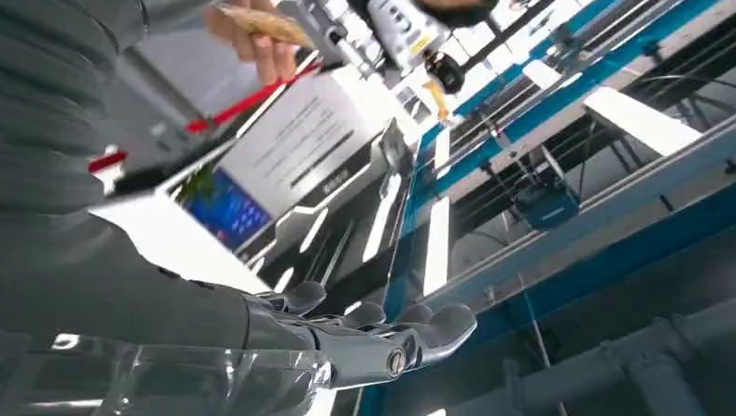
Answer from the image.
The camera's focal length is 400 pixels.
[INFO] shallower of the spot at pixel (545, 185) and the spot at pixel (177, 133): spot at pixel (177, 133)
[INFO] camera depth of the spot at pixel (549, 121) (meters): 3.89
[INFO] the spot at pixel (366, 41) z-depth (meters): 2.05
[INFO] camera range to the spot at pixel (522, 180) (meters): 2.22
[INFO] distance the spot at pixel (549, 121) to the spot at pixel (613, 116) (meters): 1.16
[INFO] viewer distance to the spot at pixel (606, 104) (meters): 2.92
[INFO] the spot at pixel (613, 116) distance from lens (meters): 2.75
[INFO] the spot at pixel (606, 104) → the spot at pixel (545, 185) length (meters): 1.33
